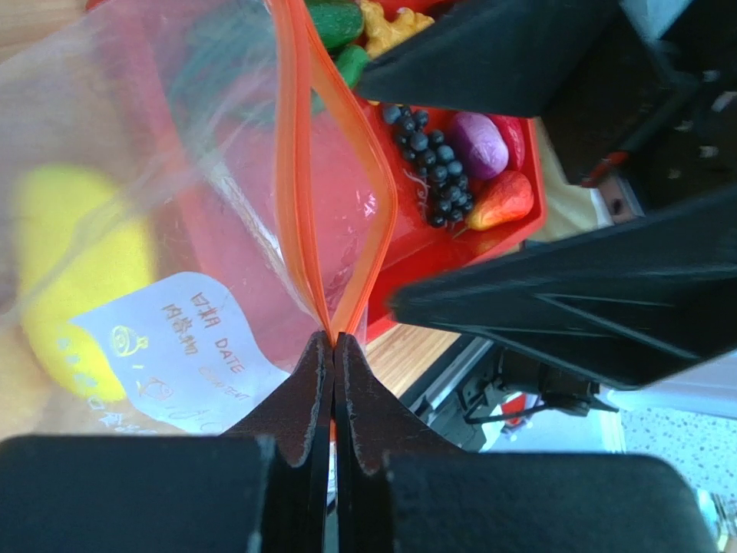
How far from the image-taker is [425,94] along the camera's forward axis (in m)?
0.19

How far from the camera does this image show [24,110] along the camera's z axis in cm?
27.9

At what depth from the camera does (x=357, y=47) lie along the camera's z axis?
43.3cm

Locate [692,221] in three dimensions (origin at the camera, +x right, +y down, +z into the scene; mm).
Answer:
(70, -12, 112)

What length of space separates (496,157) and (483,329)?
0.43 m

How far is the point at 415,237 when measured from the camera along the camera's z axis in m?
0.54

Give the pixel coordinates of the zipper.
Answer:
(318, 173)

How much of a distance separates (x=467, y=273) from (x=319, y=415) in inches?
2.34

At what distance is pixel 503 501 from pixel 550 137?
0.20 m

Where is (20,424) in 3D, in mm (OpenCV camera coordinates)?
(-193, 82, 261)

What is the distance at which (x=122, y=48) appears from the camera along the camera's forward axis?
313 millimetres

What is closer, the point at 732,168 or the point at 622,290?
the point at 622,290

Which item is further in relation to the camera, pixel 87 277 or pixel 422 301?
pixel 87 277

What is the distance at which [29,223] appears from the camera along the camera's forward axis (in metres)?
0.27

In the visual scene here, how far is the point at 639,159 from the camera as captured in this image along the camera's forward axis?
180mm

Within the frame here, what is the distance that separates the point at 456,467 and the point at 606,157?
0.17 metres

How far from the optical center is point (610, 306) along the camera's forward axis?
133mm
